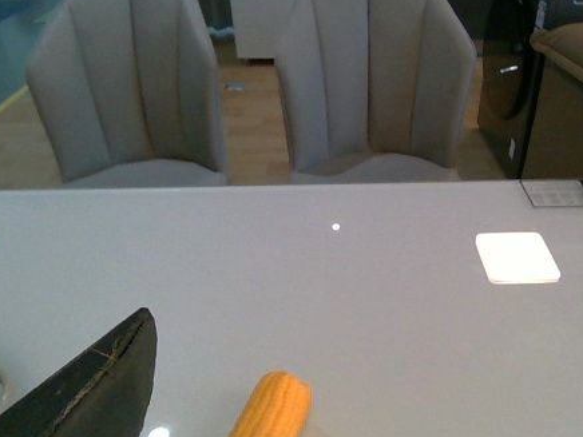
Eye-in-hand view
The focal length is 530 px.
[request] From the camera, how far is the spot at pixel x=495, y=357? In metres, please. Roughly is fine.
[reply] 0.53 metres
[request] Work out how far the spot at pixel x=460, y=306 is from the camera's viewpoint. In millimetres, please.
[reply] 591 millimetres
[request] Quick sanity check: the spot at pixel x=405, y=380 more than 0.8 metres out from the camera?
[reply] no
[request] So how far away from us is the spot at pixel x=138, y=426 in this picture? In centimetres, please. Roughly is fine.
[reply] 9 centimetres
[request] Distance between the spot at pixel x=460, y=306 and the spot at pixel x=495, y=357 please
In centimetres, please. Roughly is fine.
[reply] 8 centimetres
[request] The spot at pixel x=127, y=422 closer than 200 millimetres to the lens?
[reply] yes
